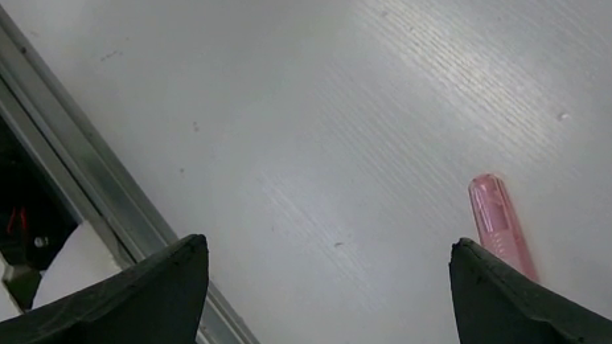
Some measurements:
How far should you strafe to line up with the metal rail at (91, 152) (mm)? left by 243 millimeters
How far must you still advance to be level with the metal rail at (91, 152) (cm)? 26.0 centimeters
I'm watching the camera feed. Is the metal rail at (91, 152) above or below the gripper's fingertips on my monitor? above
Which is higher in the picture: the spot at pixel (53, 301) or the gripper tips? the gripper tips
